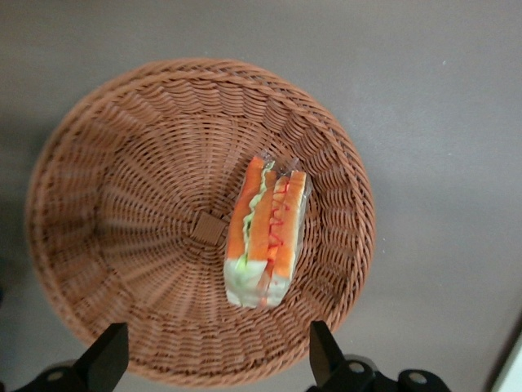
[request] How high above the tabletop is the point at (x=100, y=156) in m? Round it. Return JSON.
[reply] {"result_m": 0.02}
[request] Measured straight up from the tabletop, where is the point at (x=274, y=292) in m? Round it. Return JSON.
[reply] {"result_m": 0.10}
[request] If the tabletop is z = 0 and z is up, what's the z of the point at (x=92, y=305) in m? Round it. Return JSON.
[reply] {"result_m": 0.04}
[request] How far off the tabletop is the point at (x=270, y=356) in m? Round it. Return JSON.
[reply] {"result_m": 0.05}
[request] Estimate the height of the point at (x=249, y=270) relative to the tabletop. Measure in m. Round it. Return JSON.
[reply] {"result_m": 0.11}
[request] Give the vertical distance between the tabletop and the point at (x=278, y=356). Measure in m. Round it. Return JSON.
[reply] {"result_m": 0.05}
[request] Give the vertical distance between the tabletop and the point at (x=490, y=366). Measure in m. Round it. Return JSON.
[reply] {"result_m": 0.00}
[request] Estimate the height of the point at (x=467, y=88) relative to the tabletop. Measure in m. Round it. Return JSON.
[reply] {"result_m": 0.00}
